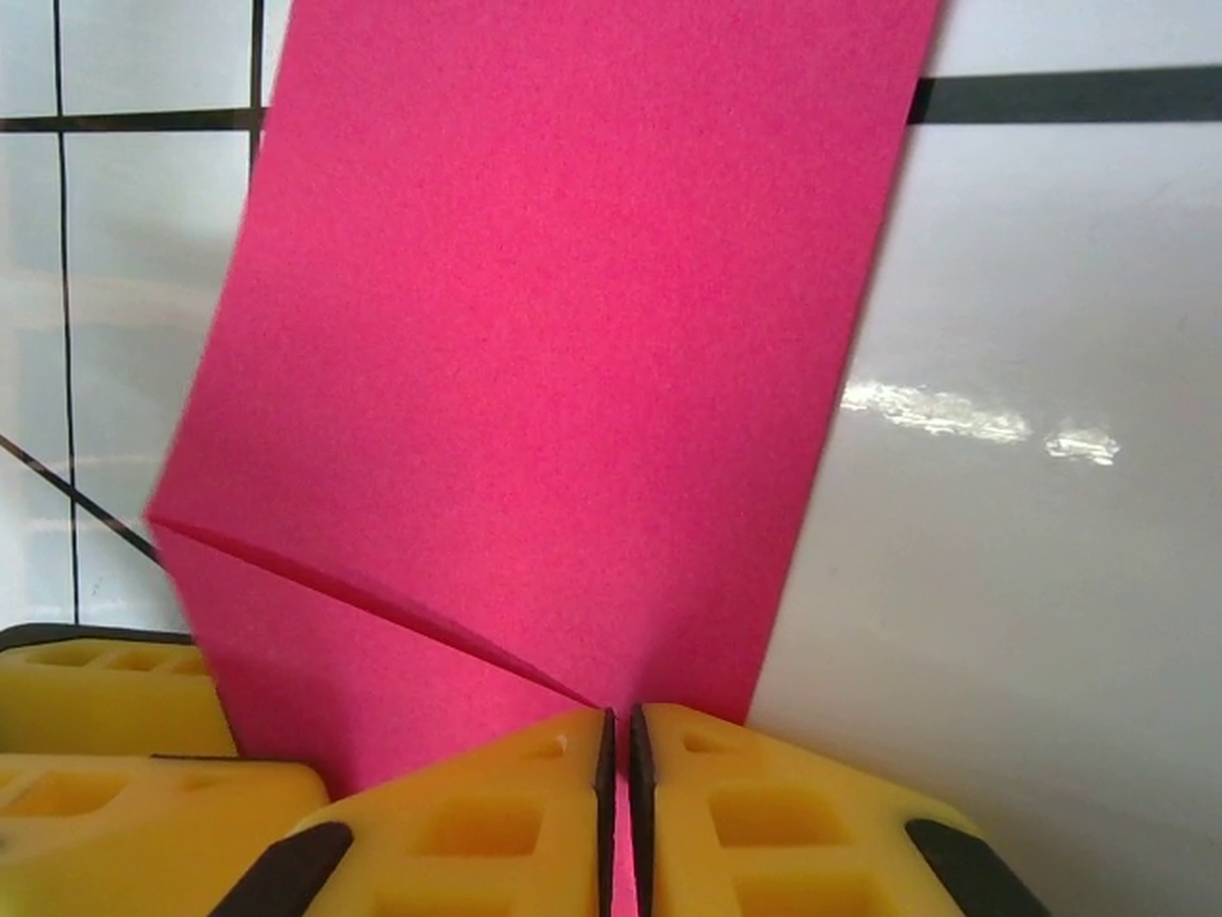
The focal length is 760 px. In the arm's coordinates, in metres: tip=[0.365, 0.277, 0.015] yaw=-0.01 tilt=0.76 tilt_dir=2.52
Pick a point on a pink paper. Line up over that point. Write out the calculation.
Pink paper: pixel (520, 373)
Spot straight below the gripper: (643, 735)
Offset right in the picture ~ -0.016 m
Offset up in the picture ~ 0.047 m
Picture right, in the arm's axes = (cos(yaw), sin(yaw)) = (cos(-0.01), sin(-0.01)) = (1.000, -0.010)
Picture up, in the arm's axes = (-sin(yaw), cos(yaw)) = (0.010, 1.000)
Move = offset right * picture right + offset up * picture up = -0.016 * (1.000, -0.010) + 0.047 * (0.010, 1.000) = (-0.016, 0.047) m
Goal = tip + move = (0.365, 0.277) + (-0.016, 0.047) = (0.349, 0.324) m
Length of the move = sqrt((-0.016)**2 + 0.047**2) = 0.050 m
Already lined up (within 0.02 m)? 0.050 >= 0.02, so no
